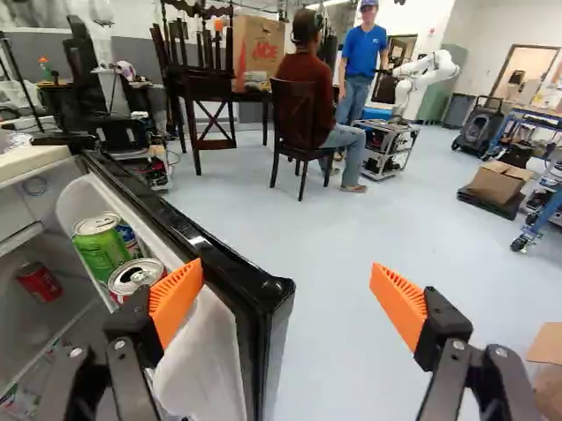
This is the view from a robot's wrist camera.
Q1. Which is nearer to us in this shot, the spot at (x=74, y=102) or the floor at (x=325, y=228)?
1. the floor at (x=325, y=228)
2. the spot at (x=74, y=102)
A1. 1. the floor at (x=325, y=228)

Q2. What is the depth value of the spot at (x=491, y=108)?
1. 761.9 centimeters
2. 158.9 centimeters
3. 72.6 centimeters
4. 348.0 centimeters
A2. 4. 348.0 centimeters

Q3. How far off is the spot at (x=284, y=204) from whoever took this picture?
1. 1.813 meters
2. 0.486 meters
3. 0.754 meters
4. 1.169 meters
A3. 1. 1.813 meters

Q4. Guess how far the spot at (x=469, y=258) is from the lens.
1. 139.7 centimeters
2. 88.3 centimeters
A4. 1. 139.7 centimeters

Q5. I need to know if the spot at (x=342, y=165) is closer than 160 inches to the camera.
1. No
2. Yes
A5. 2. Yes

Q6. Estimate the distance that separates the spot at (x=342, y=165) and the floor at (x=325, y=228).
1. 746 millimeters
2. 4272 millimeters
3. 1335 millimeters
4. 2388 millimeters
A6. 3. 1335 millimeters

